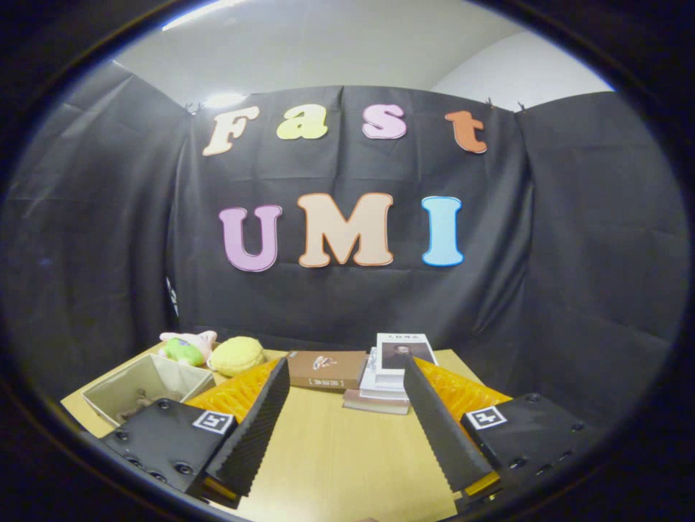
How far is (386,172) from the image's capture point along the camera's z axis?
0.870 metres

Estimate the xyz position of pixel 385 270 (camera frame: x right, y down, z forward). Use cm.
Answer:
(14.7, 4.3, 91.2)

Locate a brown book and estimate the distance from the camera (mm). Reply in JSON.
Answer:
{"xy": [323, 370], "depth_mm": 574}

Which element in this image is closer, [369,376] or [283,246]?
[369,376]

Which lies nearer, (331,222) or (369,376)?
(369,376)

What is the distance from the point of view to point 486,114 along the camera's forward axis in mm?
784

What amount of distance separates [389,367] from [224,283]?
814 mm

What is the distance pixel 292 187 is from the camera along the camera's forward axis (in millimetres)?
901

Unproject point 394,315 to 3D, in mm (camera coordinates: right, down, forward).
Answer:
(189, 250, 926)

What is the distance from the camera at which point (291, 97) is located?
34.09 inches

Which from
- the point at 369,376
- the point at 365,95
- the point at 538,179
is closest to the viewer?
the point at 369,376

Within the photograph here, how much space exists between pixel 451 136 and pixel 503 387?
4.572 feet

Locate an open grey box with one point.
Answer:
[147,383]

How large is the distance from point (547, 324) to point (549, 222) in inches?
18.89

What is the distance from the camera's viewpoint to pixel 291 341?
961 mm

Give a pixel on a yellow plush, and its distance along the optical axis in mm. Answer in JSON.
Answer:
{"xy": [236, 355], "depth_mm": 566}

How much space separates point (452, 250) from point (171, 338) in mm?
1085

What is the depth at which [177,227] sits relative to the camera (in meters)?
0.924

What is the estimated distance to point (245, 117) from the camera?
2.909 feet

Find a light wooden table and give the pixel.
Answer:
[338,449]

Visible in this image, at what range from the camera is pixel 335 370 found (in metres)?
0.568
